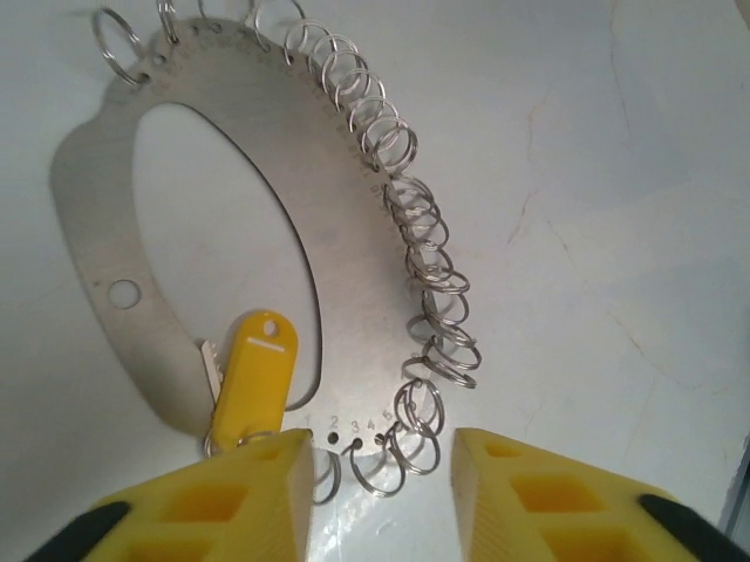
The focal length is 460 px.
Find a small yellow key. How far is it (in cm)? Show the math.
Pixel: (251, 404)
Opposite edges: (243, 439), (272, 312)
Apparent size = sqrt((272 - 243)**2 + (439 - 312)**2) = 130 px
True size ~ 4.3 cm
Distance = focal length * true size / apparent size = 460 * 4.3 / 130 = 15.2 cm
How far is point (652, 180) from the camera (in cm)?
31.9
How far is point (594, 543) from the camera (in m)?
0.059
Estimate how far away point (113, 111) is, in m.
0.151
